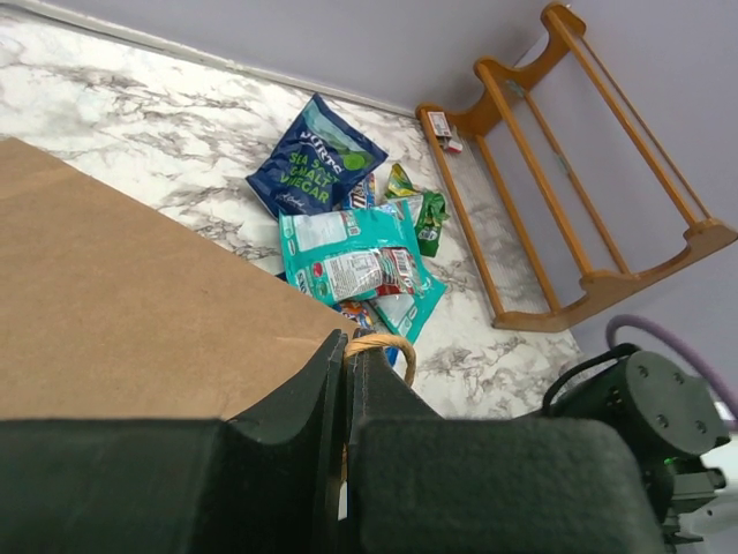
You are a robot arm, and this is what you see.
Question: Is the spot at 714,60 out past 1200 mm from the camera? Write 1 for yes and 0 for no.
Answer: 0

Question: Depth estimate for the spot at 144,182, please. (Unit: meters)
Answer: 0.494 m

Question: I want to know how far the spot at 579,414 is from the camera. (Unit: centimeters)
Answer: 25.3 cm

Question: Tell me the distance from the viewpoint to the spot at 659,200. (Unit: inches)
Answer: 27.9 in

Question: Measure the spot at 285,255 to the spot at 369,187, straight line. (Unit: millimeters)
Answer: 216 mm

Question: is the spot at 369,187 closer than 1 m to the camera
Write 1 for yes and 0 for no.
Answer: 1

